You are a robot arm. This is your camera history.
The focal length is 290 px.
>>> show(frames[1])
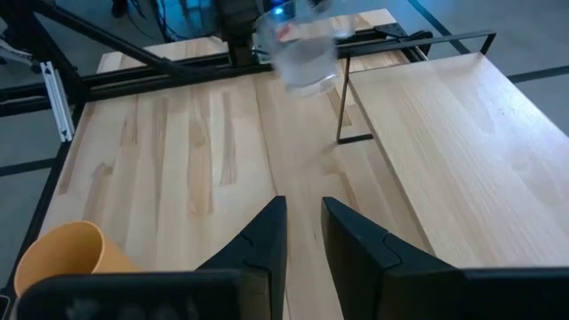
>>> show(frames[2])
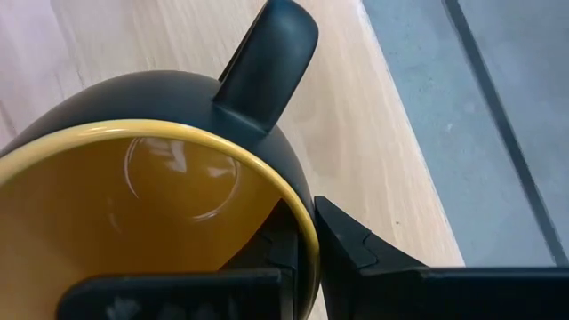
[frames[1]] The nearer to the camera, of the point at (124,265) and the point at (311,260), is the point at (124,265).
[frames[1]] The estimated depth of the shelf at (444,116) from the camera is 34.3 centimetres.
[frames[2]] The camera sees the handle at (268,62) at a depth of 8.6 centimetres.
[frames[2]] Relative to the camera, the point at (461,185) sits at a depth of 124.9 centimetres.
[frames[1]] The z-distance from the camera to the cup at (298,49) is 30.7 centimetres.
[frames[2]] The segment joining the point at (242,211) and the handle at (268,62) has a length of 8.1 centimetres.
